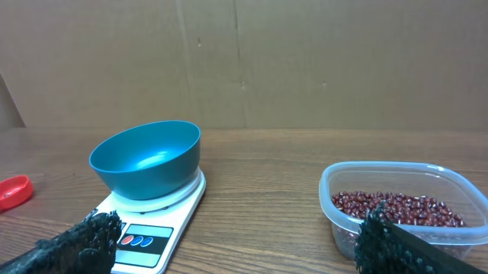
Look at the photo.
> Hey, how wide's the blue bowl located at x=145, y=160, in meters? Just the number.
0.135
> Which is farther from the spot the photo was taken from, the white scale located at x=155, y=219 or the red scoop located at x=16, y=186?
red scoop
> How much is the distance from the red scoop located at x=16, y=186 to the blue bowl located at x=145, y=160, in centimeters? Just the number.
25.3
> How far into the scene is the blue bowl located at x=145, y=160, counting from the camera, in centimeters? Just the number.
44.9
